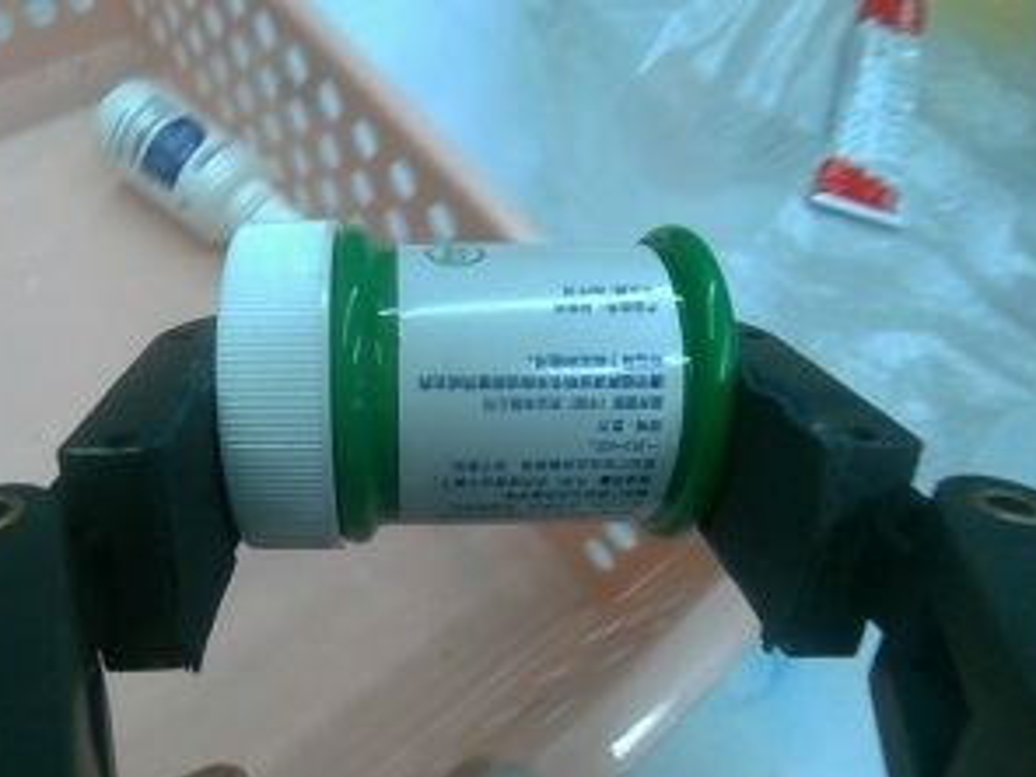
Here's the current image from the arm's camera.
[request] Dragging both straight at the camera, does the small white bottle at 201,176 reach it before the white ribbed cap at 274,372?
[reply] no
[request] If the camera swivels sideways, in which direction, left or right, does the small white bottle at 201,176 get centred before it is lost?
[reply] left
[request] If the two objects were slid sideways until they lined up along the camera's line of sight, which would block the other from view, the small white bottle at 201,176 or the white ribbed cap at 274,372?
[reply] the white ribbed cap
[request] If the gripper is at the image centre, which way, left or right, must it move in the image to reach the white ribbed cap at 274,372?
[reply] left
